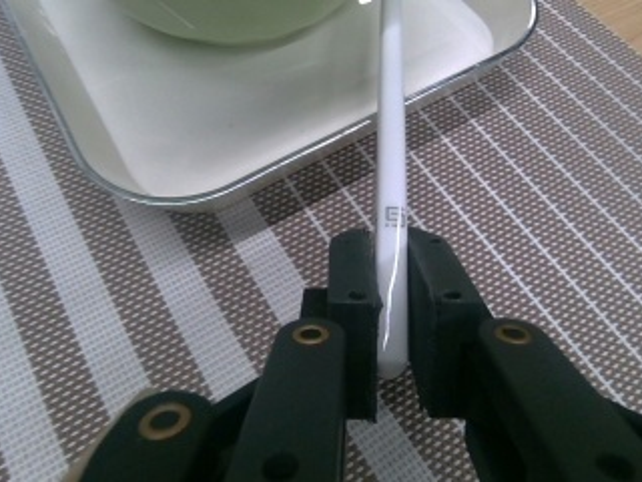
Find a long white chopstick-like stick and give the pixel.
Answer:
[392, 181]

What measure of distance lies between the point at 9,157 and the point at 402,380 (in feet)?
0.429

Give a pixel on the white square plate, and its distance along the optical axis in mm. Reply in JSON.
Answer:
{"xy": [215, 129], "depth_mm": 136}

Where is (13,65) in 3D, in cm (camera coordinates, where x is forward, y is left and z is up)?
(14.8, 10.3, 5.9)

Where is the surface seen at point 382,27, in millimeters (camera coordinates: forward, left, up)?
(102, -15, 51)

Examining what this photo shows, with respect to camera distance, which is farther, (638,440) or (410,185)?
(410,185)

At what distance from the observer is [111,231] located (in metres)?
0.124

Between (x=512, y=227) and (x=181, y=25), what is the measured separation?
4.45 inches

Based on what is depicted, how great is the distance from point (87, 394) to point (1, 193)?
0.066m

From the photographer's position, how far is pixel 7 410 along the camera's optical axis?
0.104 metres

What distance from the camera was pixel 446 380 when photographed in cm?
7.5

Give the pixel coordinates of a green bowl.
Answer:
[225,17]

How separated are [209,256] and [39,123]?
7.3 cm

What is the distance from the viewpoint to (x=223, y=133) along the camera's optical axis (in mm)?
135

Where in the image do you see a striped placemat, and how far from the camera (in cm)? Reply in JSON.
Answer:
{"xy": [596, 231], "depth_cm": 12.7}

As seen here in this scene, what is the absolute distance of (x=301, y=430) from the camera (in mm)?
52

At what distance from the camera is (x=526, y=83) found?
0.150 metres

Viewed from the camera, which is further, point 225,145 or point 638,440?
point 225,145

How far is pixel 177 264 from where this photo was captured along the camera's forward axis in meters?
0.120

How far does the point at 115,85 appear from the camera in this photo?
0.142 m

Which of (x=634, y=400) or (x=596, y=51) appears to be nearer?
(x=634, y=400)
